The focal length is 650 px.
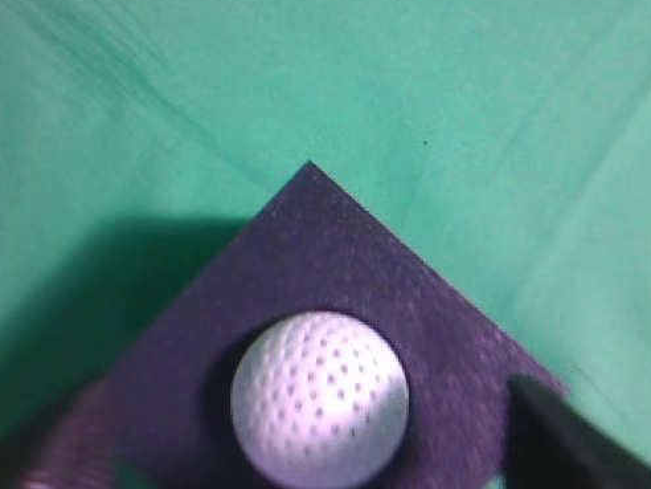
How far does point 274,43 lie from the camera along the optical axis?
0.819 feet

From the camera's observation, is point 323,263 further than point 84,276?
No

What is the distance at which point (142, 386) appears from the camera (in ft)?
0.50

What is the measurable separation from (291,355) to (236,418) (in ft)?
0.07

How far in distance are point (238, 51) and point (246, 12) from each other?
0.052ft

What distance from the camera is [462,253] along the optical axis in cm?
23.7

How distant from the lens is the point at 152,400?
0.497 ft

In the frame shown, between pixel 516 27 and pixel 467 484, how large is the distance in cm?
17.4

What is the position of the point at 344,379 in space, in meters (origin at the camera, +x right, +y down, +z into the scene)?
(0.004, 0.029, 0.138)

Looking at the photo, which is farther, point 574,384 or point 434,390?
point 574,384

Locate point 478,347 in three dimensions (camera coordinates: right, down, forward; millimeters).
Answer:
(35, 24, 151)

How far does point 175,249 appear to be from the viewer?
23.9 cm

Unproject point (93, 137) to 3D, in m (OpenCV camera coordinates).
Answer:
(-0.089, -0.041, 0.246)

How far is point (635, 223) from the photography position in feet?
0.78

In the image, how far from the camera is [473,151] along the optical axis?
243 millimetres

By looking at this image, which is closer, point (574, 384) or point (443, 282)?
point (443, 282)

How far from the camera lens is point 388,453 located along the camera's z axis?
0.14 meters

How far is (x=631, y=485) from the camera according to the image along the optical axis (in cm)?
8.2

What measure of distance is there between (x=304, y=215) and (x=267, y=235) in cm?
1.0

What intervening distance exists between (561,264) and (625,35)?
91mm
